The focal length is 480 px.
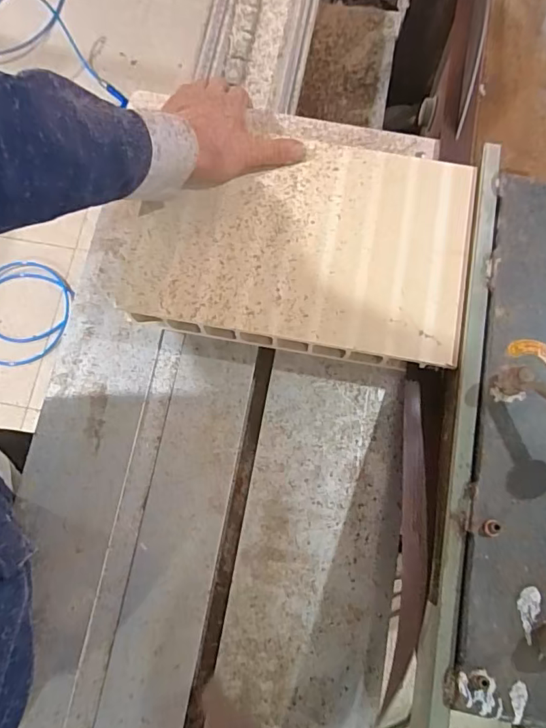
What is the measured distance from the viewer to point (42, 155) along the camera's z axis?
35.8 cm

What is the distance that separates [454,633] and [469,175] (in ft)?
1.485

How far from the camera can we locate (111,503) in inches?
18.56

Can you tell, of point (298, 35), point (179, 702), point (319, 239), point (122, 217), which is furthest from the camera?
point (298, 35)

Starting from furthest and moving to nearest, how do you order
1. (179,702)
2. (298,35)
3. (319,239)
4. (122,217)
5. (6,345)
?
(6,345) > (298,35) > (122,217) > (319,239) > (179,702)

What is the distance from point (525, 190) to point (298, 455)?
0.365m

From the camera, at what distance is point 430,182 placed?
523 millimetres

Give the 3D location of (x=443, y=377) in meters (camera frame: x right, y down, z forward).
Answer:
(0.169, 0.014, 0.469)

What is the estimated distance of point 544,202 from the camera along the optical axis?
0.507 meters

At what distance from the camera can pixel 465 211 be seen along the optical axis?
506mm

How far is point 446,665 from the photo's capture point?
1.249 ft

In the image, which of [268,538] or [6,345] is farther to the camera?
[6,345]

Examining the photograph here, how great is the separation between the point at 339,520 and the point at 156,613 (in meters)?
0.197

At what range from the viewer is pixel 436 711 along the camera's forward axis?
1.222 ft

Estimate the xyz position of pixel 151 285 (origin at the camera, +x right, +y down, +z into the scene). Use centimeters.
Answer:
(-12.2, -7.7, 49.1)

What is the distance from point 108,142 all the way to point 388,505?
406 millimetres

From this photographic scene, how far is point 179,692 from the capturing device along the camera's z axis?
0.416m

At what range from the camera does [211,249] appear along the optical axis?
0.504 m

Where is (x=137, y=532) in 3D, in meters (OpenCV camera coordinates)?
(-0.134, 0.167, 0.464)

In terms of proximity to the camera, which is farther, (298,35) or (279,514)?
(298,35)

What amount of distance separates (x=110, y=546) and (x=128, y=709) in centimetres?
14.5

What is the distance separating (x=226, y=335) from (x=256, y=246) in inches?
3.83
